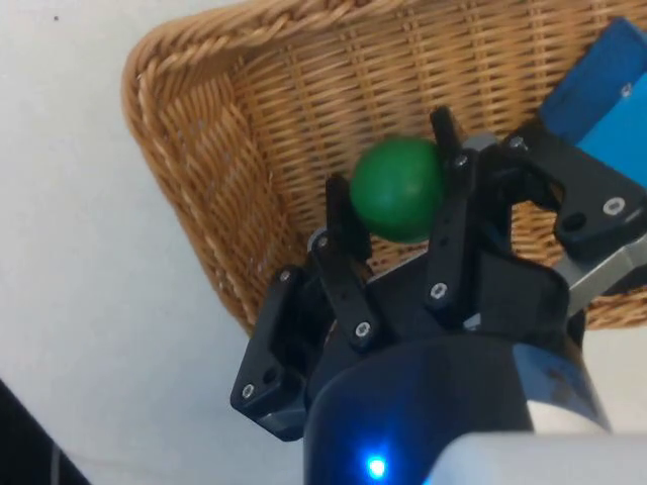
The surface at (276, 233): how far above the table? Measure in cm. 2.5
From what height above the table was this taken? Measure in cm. 28.9
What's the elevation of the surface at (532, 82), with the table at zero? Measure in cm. 1.6
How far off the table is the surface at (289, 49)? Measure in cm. 1.6
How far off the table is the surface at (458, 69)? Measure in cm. 1.6
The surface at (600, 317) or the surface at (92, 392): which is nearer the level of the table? surface at (92, 392)
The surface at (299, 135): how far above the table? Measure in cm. 1.7
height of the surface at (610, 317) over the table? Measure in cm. 5.6
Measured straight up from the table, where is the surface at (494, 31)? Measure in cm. 1.6
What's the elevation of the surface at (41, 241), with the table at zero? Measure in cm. 0.0
